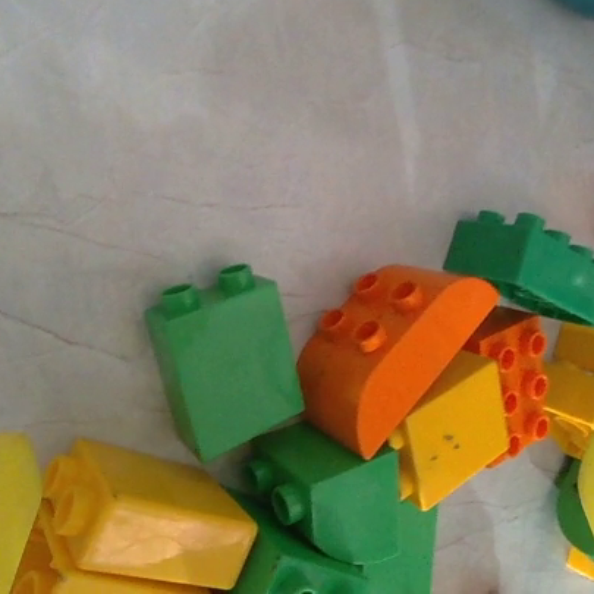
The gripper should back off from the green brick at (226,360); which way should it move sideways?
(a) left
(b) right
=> b
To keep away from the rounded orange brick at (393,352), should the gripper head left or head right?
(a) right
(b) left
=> b
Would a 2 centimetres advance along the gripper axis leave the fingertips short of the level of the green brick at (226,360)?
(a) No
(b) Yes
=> b
